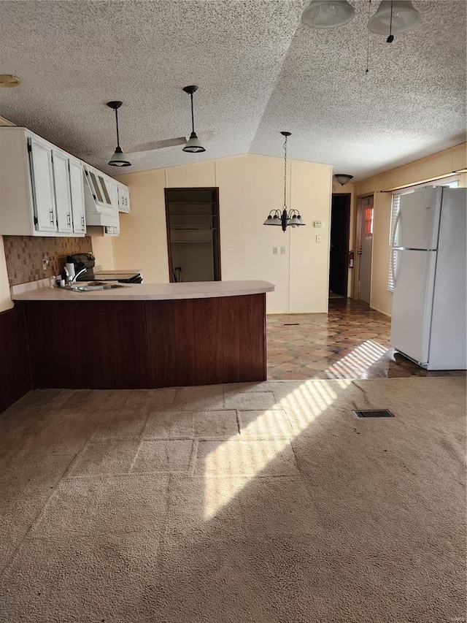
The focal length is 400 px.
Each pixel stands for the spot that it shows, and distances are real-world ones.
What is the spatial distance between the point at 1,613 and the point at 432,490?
80.7 inches

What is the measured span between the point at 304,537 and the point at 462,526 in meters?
0.76

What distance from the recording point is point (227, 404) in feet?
10.8

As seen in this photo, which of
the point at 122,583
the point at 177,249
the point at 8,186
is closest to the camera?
the point at 122,583

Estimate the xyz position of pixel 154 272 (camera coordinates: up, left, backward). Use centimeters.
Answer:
(64, 128, -653)

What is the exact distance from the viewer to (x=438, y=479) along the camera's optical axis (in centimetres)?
227

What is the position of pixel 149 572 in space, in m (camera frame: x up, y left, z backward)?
(-1.07, 0.35, -1.65)

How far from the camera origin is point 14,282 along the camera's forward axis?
11.3 ft

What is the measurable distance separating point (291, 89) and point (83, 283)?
278 centimetres

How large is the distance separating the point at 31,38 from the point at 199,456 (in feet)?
8.35

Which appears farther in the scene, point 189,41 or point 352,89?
point 352,89

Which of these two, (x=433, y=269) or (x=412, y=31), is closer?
(x=412, y=31)

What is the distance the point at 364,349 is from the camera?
487cm

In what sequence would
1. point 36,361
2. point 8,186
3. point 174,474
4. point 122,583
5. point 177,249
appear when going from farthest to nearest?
point 177,249, point 36,361, point 8,186, point 174,474, point 122,583

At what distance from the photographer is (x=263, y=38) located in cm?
266

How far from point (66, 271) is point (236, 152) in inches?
131

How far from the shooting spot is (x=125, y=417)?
309 cm

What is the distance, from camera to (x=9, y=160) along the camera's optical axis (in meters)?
2.99

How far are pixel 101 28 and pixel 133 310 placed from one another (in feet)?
6.64

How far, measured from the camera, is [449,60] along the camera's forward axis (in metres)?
2.83

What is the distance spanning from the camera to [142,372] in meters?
3.62

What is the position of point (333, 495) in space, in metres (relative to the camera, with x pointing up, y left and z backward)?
(-0.98, -0.53, -2.14)

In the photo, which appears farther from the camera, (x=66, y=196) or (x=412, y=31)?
(x=66, y=196)
